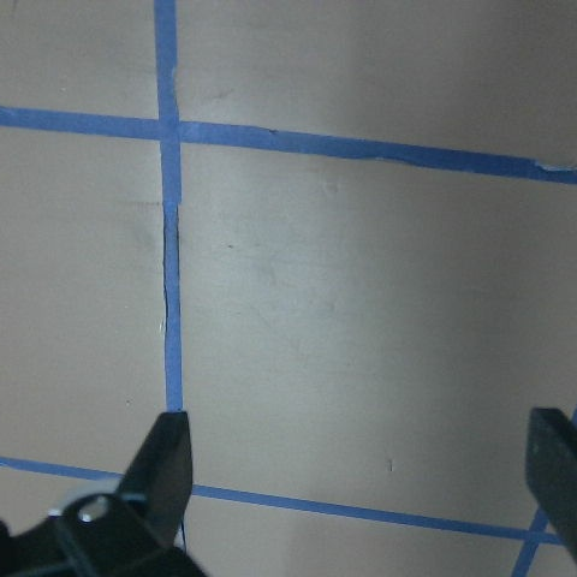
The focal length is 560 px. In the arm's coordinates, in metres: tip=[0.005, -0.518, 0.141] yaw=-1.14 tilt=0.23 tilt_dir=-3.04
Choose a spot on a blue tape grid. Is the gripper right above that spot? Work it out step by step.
Blue tape grid: pixel (165, 129)
Spot straight below the gripper: (366, 246)
Offset right in the image ≈ -0.098 m
Offset up in the image ≈ 0.059 m
Image right, in the arm's axes = (cos(yaw), sin(yaw)) = (cos(-1.14), sin(-1.14)) = (0.418, -0.909)
Image up, in the arm's axes = (-sin(yaw), cos(yaw)) = (0.909, 0.418)
Move = offset right × image right + offset up × image up = -0.098 × (0.418, -0.909) + 0.059 × (0.909, 0.418) = (0.013, 0.114) m
New position = tip + move = (0.005, -0.518) + (0.013, 0.114) = (0.018, -0.404) m
Length of the move = √(0.013² + 0.114²) = 0.115 m
Lined up (within 0.02 m)? 0.115 ≥ 0.02, so no
